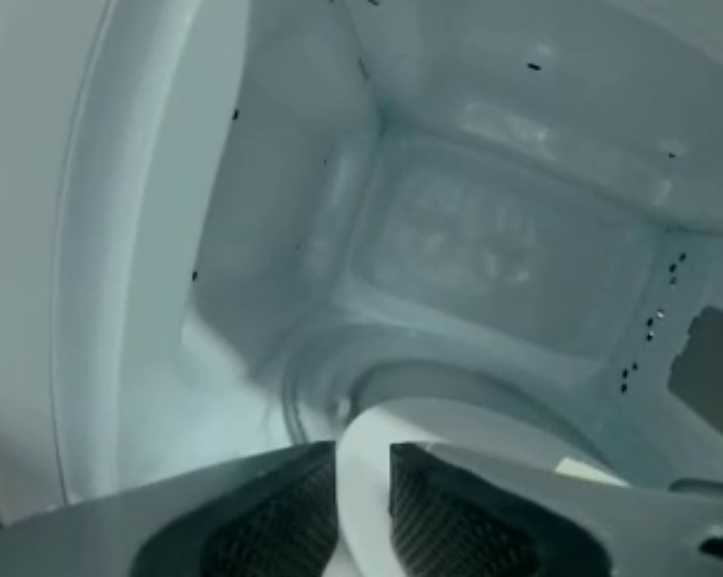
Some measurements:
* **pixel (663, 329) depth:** 0.24 m
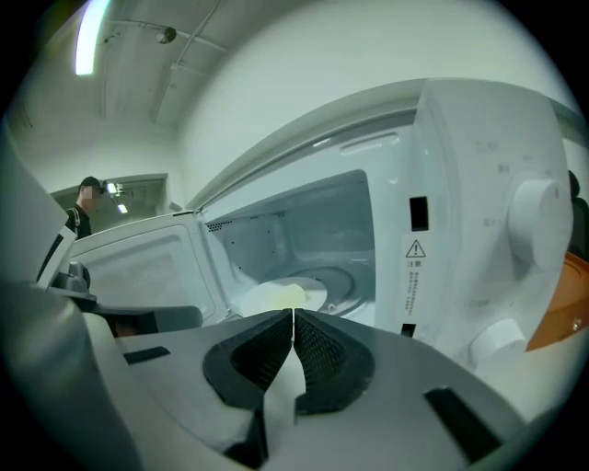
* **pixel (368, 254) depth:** 0.34 m
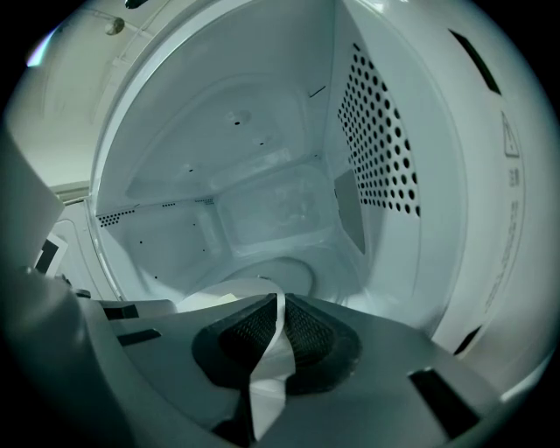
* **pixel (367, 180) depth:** 0.07 m
